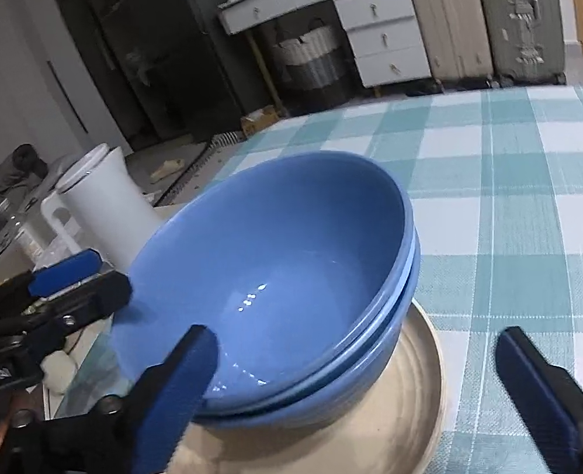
how far away is the surface at (x=148, y=128) from the camera in this shot
(in centimetres) It's about 289.6 centimeters away.
How far does the tablecloth located at (x=574, y=191) lie from the point of view of this shot in centimetres? Close to 27.7 centimeters.
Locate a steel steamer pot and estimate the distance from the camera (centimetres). No steel steamer pot in view, so I can't say.
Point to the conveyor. This photo doesn't show any conveyor.
Find the plate. Give the pixel, then the depth in centimetres. (x=340, y=471), 19.1 centimeters
